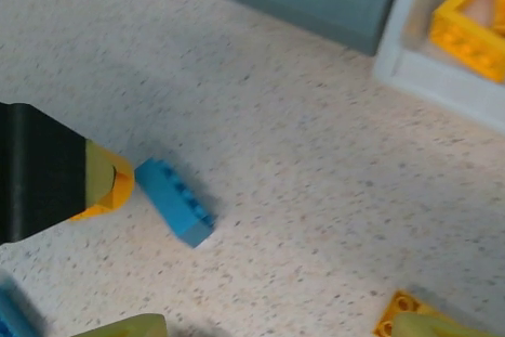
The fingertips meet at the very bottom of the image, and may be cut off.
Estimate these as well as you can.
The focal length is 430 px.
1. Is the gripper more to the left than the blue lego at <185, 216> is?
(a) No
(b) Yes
a
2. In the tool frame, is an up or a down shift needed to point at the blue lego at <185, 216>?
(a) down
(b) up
a
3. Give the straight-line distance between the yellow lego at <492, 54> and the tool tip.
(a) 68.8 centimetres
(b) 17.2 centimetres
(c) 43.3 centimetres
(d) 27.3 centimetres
d
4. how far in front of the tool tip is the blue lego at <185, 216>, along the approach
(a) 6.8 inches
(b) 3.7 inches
a
